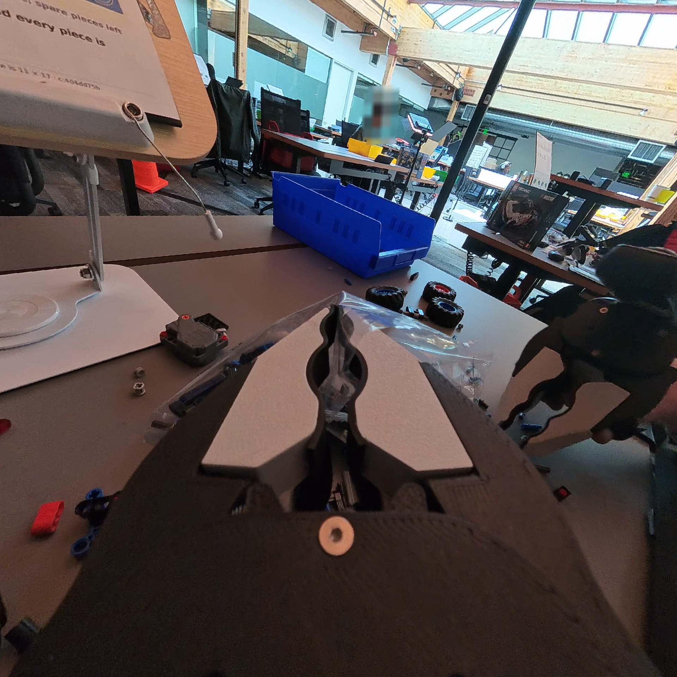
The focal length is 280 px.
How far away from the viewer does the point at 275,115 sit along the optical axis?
8.634 ft

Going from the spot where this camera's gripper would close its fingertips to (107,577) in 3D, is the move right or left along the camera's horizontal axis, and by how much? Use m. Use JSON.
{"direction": "left", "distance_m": 0.039}

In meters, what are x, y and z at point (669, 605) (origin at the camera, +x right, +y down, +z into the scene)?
(0.210, 0.170, 0.181)

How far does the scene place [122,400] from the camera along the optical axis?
8.54 inches

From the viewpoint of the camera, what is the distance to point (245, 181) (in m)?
3.936

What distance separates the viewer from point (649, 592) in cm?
20.2

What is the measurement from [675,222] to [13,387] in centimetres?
312.1

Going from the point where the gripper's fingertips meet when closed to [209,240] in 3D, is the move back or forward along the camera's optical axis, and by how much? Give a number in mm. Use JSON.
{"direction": "forward", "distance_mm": 328}

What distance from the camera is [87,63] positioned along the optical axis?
18.2 cm

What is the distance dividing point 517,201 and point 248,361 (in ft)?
6.125

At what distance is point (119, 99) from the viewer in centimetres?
19.0

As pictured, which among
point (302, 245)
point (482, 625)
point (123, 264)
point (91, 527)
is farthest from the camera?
point (302, 245)

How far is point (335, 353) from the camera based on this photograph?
15.6 cm

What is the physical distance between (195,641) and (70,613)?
0.074ft

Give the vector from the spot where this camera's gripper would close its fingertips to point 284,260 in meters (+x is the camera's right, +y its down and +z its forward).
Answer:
(-0.094, -0.120, 0.342)

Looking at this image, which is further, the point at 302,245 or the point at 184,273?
the point at 302,245

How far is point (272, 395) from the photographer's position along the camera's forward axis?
0.082 meters

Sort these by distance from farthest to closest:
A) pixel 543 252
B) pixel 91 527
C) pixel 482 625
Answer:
pixel 543 252
pixel 91 527
pixel 482 625

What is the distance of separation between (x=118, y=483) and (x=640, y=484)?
45.4cm

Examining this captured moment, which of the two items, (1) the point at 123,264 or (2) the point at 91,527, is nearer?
(2) the point at 91,527

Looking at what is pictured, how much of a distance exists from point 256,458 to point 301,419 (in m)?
0.015

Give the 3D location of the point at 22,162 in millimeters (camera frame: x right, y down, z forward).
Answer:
(-1018, -569, 915)

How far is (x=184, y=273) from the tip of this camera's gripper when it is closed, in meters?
0.315

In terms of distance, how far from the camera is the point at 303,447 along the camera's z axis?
6.9cm

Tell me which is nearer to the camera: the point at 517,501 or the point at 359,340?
the point at 517,501

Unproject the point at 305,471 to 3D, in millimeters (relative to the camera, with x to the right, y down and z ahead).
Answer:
(-8, 34, 72)

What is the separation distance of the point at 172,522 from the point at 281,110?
11.317 ft
